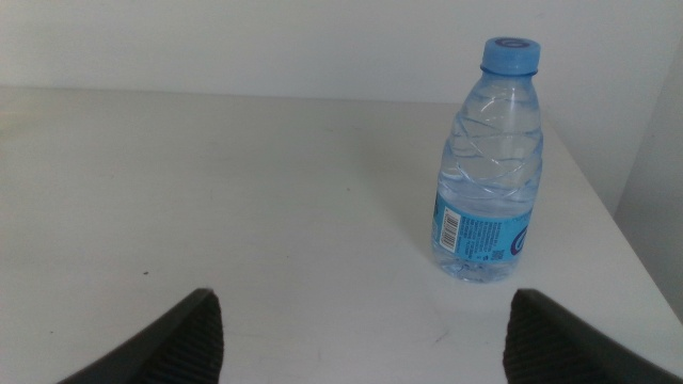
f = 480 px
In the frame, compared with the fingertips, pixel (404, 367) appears lower.
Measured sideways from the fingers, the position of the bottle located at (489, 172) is 8.4 cm right.
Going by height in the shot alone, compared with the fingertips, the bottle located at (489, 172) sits higher.
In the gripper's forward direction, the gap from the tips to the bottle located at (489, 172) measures 18.5 cm.
